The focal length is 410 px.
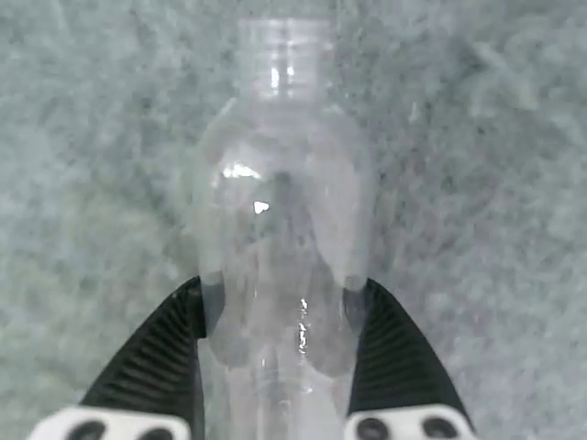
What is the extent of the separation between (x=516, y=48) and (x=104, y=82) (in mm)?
131

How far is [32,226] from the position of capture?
0.14 meters

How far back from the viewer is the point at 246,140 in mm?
119

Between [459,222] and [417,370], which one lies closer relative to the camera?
[417,370]

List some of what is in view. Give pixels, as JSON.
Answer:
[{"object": "clear uncapped bottle", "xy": [280, 211]}]

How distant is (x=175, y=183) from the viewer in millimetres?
136

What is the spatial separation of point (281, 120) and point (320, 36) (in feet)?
0.10

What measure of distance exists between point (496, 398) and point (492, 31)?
5.52 inches

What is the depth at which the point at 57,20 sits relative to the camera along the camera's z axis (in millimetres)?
120

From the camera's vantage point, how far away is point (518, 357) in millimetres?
166

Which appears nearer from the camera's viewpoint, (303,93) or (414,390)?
(414,390)

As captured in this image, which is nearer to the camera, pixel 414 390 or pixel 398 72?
pixel 414 390

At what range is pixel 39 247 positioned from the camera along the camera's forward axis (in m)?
0.14

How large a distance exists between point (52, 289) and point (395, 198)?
12.2 centimetres

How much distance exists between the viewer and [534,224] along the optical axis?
0.15 m

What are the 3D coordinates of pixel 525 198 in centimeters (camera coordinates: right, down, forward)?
(8.0, -0.8, 14.8)

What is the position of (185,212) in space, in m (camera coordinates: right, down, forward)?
(-0.039, -0.003, 0.138)

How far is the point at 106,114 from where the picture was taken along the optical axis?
5.04 inches
